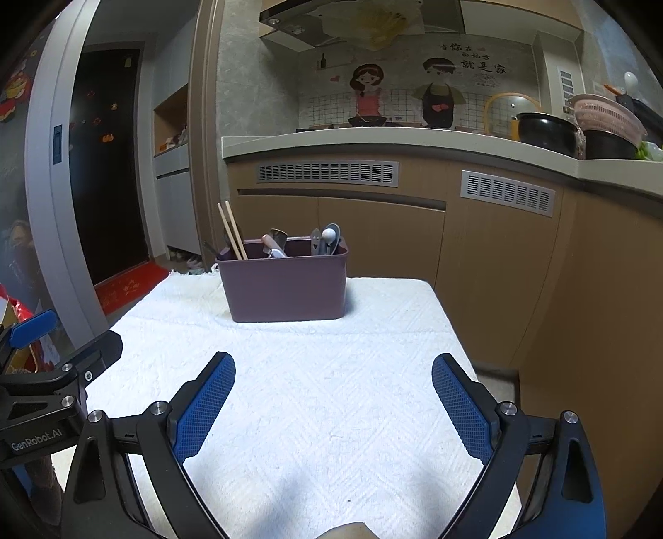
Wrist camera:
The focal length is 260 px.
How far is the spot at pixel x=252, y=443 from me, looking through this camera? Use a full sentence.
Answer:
In camera coordinates, the spot at pixel x=252, y=443 has a depth of 7.9 inches.
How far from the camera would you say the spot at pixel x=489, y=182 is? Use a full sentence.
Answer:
The spot at pixel x=489, y=182 lies at roughly 22.9 inches from the camera.
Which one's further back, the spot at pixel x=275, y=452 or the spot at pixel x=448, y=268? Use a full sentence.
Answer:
Of the spot at pixel x=275, y=452 and the spot at pixel x=448, y=268, the one sitting further away is the spot at pixel x=448, y=268.
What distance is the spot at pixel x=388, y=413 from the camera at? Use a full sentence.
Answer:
From the viewpoint of this photo, the spot at pixel x=388, y=413 is 9.2 inches away.
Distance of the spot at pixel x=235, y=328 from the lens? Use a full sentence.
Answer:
The range from the camera to the spot at pixel x=235, y=328 is 14.4 inches.
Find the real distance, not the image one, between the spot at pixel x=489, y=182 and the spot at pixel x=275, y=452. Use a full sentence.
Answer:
Going straight from the spot at pixel x=489, y=182 to the spot at pixel x=275, y=452 covers 30.1 inches.
